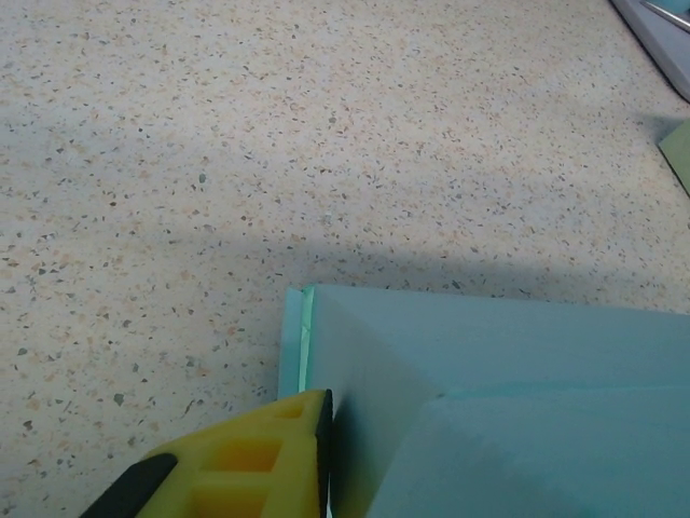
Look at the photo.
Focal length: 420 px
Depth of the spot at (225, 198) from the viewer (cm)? Close to 20.3 cm.
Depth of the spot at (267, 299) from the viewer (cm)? Close to 18.4 cm.
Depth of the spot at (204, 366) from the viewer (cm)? Close to 16.5 cm.
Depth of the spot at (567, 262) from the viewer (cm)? Close to 23.9 cm.
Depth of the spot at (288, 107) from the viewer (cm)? Close to 24.2 cm.
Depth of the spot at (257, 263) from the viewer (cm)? Close to 19.1 cm.
